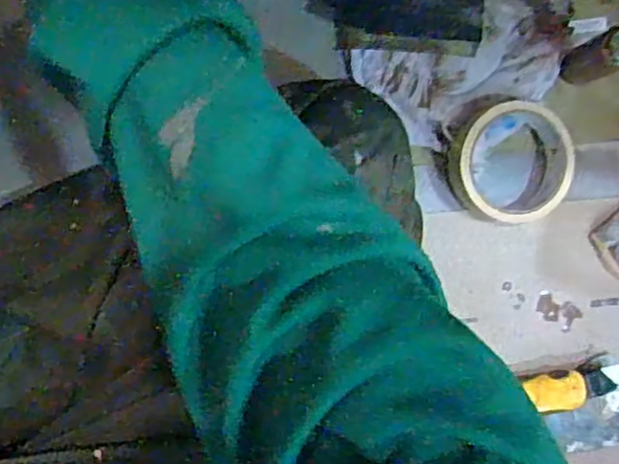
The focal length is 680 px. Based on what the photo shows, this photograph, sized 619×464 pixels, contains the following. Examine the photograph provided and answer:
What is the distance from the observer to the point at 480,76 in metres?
0.557

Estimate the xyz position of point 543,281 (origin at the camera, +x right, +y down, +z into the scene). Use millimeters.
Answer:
(198, 42, 593)

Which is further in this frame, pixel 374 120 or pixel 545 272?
pixel 545 272

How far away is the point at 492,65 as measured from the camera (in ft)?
1.839

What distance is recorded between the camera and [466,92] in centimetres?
55.8

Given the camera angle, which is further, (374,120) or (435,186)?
(435,186)

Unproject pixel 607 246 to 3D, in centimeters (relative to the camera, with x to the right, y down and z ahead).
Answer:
(24.9, 1.2, 59.1)

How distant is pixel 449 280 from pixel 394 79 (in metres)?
0.175

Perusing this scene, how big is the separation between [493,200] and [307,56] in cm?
19.5

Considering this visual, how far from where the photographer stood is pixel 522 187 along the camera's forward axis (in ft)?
1.873

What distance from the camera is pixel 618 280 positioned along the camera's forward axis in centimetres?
59.6

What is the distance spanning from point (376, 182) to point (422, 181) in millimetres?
148

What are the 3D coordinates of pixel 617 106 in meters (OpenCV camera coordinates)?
(0.258, -0.106, 0.591)

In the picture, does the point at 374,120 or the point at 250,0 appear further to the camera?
the point at 250,0

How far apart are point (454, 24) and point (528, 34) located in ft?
0.226

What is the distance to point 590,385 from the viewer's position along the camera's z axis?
1.903 ft

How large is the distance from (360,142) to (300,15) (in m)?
0.182

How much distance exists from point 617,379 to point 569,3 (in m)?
0.310

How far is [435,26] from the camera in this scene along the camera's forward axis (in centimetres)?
54.3

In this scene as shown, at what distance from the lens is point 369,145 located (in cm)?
43.2

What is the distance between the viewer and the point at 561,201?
0.558 metres
